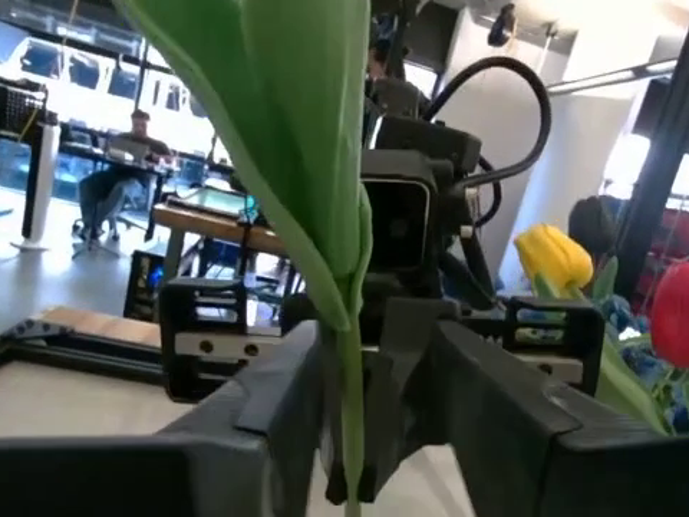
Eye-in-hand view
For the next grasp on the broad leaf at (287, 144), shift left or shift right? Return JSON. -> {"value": "left"}
